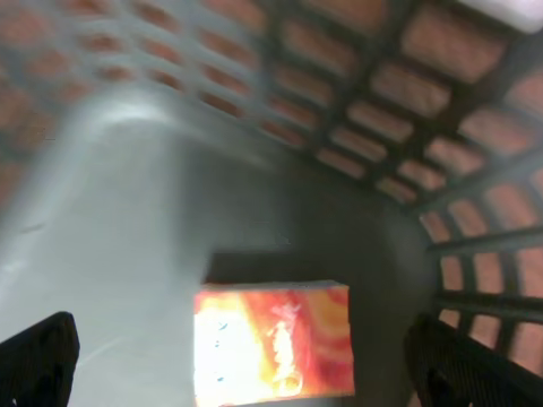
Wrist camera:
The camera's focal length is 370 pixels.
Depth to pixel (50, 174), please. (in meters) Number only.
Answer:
0.192
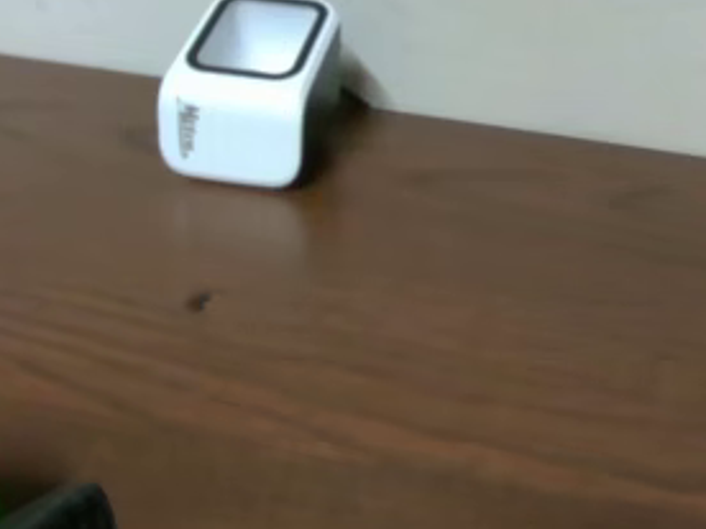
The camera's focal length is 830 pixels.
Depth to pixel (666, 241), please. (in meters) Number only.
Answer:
0.466
